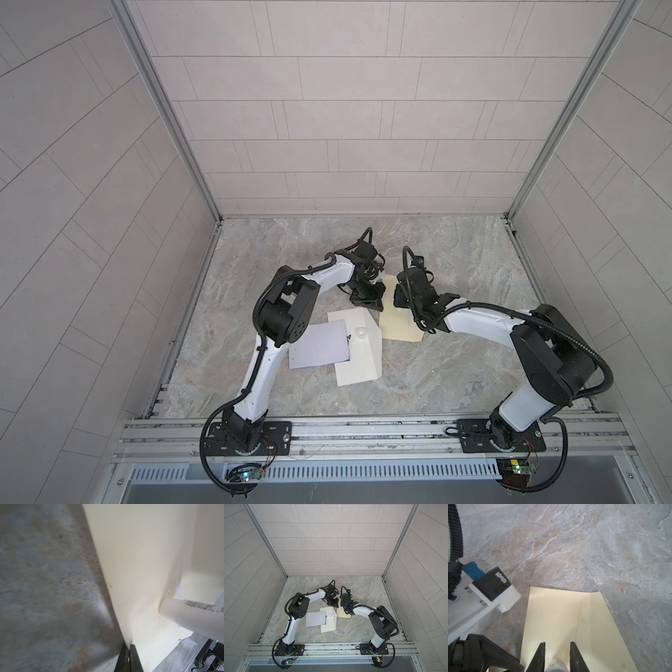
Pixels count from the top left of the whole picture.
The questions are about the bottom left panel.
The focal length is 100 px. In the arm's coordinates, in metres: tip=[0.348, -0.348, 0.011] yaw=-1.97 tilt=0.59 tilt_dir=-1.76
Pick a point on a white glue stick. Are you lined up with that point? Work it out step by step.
White glue stick: at (202, 616)
Going straight down, the gripper lands at: (124, 646)
Error right in the picture ~ 0.045 m
Error up in the picture ~ 0.038 m
Picture right, in the arm's axes = (cos(yaw), sin(yaw)) = (cos(-1.97), sin(-1.97)) = (-0.389, -0.921)
Picture up, in the arm's axes = (-sin(yaw), cos(yaw)) = (0.921, -0.389)
Move = error right * picture right + error up * picture up = 0.045 * (-0.389, -0.921) + 0.038 * (0.921, -0.389) = (0.017, -0.056) m
New position = tip + move = (0.348, -0.348) + (0.017, -0.056) = (0.365, -0.404) m
Length of the move = sqrt(0.017**2 + (-0.056)**2) = 0.059 m
Lined up (within 0.02 m)? 0.059 >= 0.02, so no
